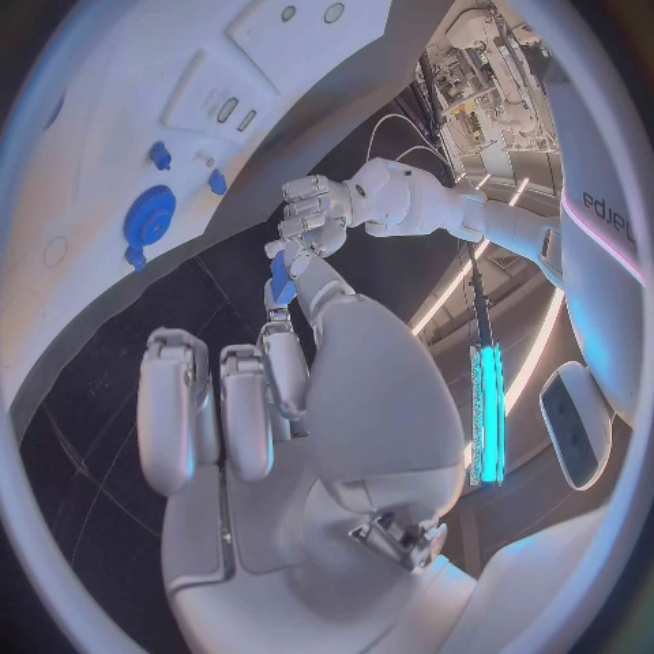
the surface at (222, 177) depth value: 18.6 cm
farther one between the surface at (466, 399) and the surface at (196, 263): the surface at (466, 399)
the surface at (222, 173)-to-surface at (390, 252) depth gap: 89.4 cm
range offset the surface at (250, 307) behind the surface at (196, 233): 74.7 cm
straight-line distance the surface at (250, 307) to the surface at (466, 399): 312.2 cm
